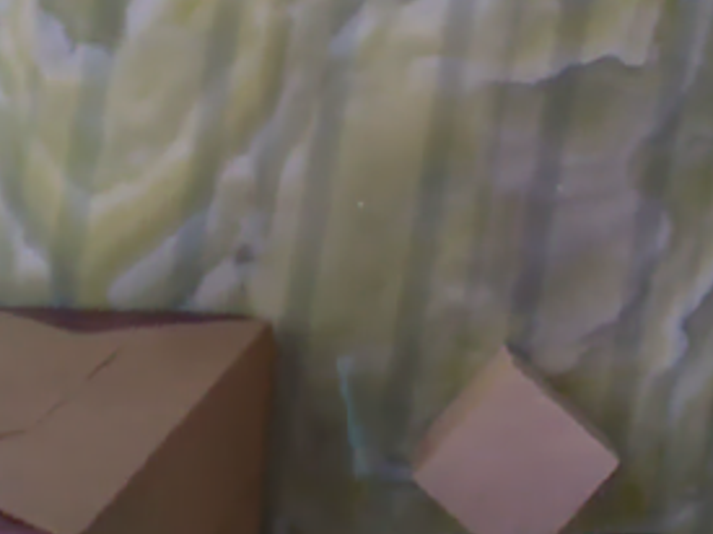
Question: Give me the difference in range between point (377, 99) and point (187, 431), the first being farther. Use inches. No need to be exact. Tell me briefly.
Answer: Approximately 5 inches.

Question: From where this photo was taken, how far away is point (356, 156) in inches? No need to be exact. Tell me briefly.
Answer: Maybe 16 inches.

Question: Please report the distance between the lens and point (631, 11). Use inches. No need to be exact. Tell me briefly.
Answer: About 16 inches from the camera.

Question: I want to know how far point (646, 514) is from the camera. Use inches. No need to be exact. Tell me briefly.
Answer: 16 inches or so.

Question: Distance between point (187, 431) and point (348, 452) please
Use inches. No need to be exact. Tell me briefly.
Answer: Somewhere around 6 inches.

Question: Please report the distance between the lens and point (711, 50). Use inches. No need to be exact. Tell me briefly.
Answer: Estimated at 16 inches.

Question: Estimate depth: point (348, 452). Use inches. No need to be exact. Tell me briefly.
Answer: Point (348, 452) sits about 17 inches away.

